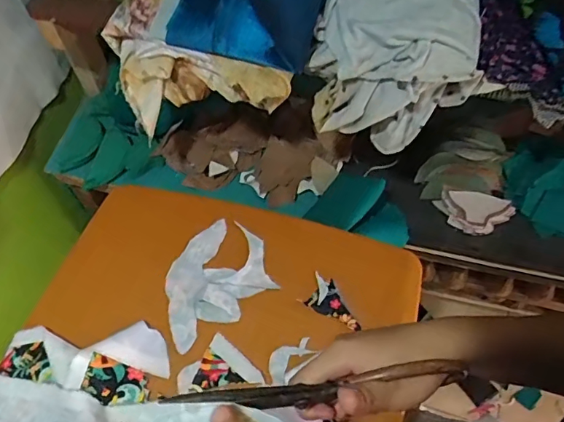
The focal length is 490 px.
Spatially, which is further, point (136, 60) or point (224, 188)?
point (224, 188)

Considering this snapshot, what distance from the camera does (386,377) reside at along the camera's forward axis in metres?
0.295

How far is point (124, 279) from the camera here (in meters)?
0.681

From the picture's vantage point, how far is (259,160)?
2.777 ft

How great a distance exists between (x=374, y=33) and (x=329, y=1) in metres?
0.073

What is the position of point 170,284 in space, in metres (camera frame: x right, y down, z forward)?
(-0.150, 0.099, 0.641)

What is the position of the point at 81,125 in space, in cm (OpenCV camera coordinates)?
(-37.6, -16.0, 91.3)

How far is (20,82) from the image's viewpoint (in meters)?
0.858

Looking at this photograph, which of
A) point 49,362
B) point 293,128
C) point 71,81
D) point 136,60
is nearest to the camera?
point 49,362

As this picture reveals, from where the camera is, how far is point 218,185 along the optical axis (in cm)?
84.5

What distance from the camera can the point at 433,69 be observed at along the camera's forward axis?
552 millimetres

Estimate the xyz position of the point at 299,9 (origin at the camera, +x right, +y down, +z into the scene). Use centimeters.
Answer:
(1.8, -22.5, 57.0)

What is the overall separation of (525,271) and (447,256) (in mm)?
114

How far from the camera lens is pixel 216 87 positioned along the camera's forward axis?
646 mm

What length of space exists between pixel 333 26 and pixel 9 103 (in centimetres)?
59.1

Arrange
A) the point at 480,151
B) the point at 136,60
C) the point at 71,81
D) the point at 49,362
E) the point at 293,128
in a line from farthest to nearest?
the point at 71,81, the point at 293,128, the point at 480,151, the point at 136,60, the point at 49,362

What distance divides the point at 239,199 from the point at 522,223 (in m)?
0.444

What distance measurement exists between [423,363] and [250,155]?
0.627m

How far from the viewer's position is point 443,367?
30.2 cm

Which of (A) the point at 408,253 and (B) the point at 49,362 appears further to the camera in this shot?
(A) the point at 408,253

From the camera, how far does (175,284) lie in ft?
2.100

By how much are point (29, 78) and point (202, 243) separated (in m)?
0.491
